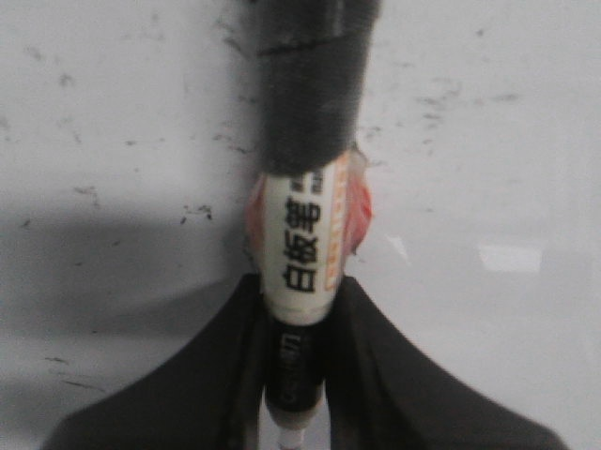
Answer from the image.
Of the point at (441, 398) and the point at (2, 91), the shallower in depth is the point at (441, 398).
The range from the camera to the point at (304, 283) is 0.096 m.
Comparing the point at (79, 312) and the point at (339, 262), the more distant object is the point at (79, 312).
The depth of the point at (516, 186) is 0.116 m.
The photo places the point at (450, 83) at a depth of 0.103 m.
The Euclidean distance from the point at (339, 262) to the point at (2, 91) measures 0.086 m.
